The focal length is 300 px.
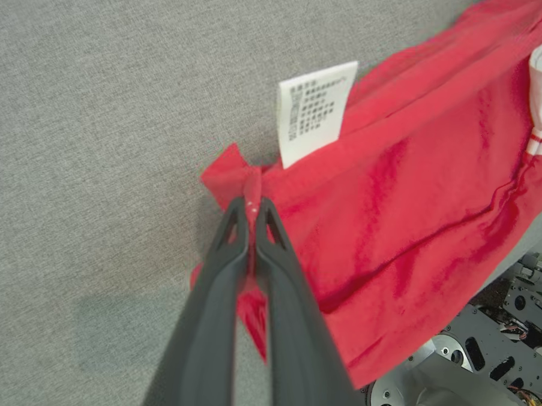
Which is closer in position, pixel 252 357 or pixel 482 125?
pixel 252 357

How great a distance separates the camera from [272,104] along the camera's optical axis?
7.66 inches

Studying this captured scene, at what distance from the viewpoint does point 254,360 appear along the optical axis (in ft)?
0.65

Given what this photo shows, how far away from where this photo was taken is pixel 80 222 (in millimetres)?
163

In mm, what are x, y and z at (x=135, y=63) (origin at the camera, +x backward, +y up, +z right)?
(-172, 88, -85)

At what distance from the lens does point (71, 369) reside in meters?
0.16

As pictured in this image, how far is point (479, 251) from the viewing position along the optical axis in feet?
0.75

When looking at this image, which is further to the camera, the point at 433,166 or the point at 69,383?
the point at 433,166

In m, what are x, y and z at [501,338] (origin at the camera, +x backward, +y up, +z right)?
(-0.533, -0.232, 0.394)

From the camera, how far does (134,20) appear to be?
0.17 meters

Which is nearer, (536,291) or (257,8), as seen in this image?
(257,8)

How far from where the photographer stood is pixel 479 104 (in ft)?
0.79

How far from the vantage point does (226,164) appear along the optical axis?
7.09 inches

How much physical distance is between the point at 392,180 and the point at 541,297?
1.648 ft

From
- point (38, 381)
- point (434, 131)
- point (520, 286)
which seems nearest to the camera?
point (38, 381)

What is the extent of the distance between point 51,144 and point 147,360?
0.14m

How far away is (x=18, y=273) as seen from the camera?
0.15 m

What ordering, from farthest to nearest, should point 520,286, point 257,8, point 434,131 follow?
point 520,286
point 434,131
point 257,8

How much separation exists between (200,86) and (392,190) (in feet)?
0.50

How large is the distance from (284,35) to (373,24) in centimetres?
7.1

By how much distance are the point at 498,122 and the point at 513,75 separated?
4.3cm

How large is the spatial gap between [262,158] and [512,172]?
21.2 centimetres

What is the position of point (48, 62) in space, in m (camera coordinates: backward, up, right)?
(-0.160, 0.086, -0.135)
